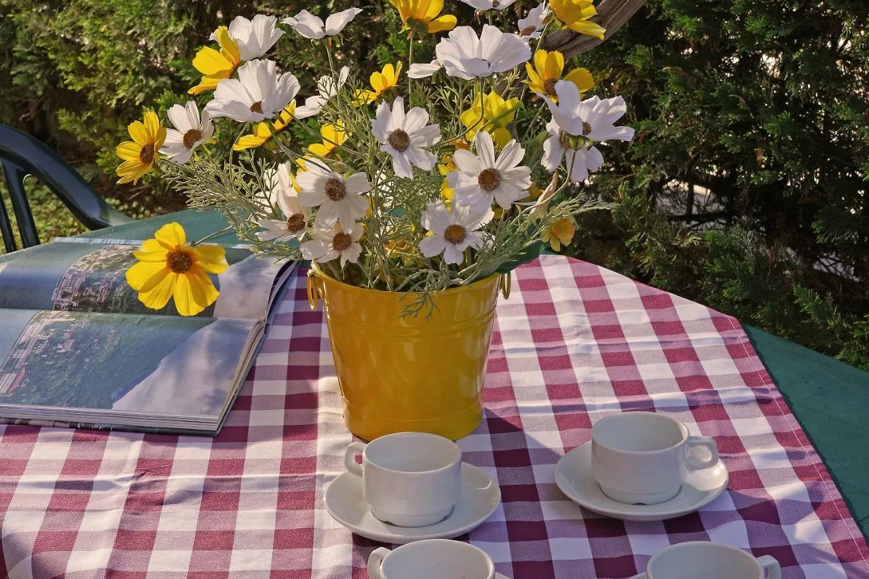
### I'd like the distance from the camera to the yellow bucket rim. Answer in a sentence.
In camera coordinates, the yellow bucket rim has a depth of 3.9 feet.

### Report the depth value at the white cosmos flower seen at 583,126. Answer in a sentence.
The depth of the white cosmos flower seen at 583,126 is 3.5 feet.

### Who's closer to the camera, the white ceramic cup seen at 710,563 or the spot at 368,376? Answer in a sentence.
Of the white ceramic cup seen at 710,563 and the spot at 368,376, the lower depth value goes to the white ceramic cup seen at 710,563.

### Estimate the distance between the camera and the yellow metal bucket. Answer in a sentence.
The z-distance from the camera to the yellow metal bucket is 4.0 feet.

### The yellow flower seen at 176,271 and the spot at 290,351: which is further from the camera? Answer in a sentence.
For the yellow flower seen at 176,271 versus the spot at 290,351, the deeper object is the spot at 290,351.

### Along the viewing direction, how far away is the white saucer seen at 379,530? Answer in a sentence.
From where the picture was taken, the white saucer seen at 379,530 is about 3.7 feet away.

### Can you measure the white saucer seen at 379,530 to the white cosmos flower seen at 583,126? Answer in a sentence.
distance from the white saucer seen at 379,530 to the white cosmos flower seen at 583,126 is roughly 1.2 feet

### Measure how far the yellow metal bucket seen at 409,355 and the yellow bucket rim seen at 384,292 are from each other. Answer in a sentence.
The yellow metal bucket seen at 409,355 and the yellow bucket rim seen at 384,292 are 0.2 feet apart.

